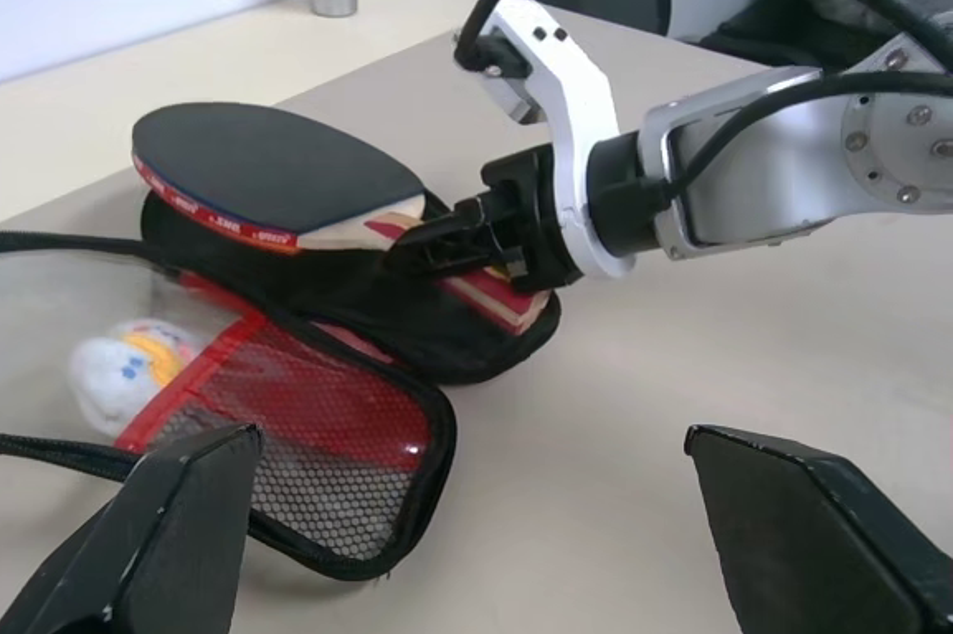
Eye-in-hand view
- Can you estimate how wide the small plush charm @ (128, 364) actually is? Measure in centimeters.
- I'd say 5.2 centimeters.
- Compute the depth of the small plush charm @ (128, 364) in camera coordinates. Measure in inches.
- The camera is 10.2 inches from the small plush charm @ (128, 364).
